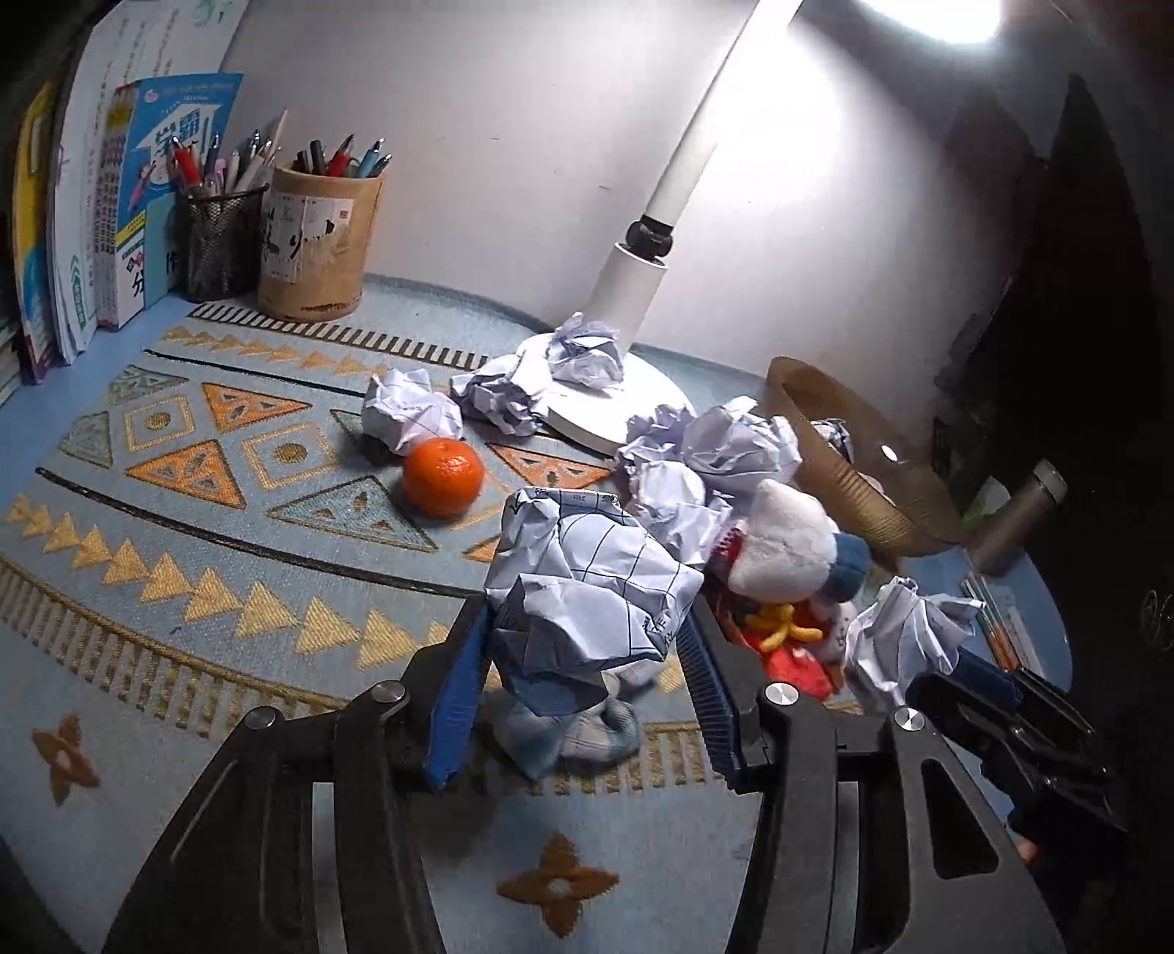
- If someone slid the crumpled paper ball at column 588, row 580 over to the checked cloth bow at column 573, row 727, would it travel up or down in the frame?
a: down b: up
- a
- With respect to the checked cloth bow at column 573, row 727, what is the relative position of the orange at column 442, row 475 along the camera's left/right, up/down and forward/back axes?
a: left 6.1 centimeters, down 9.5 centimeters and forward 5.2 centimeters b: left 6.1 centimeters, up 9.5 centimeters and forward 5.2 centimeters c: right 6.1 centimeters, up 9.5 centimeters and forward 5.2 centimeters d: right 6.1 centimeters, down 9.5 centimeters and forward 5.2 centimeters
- b
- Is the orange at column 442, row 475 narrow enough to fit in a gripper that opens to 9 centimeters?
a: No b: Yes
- b
